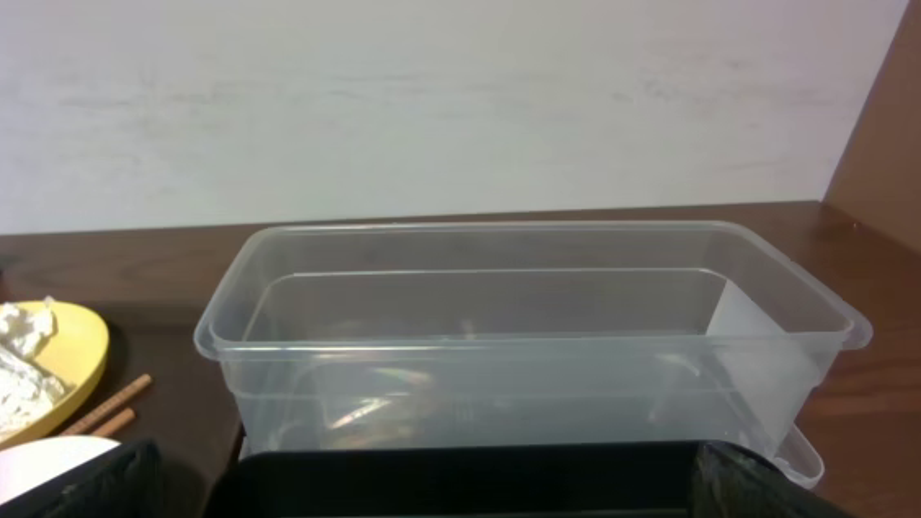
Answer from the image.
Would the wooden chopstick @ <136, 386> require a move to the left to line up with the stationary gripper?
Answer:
No
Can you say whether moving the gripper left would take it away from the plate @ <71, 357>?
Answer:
No
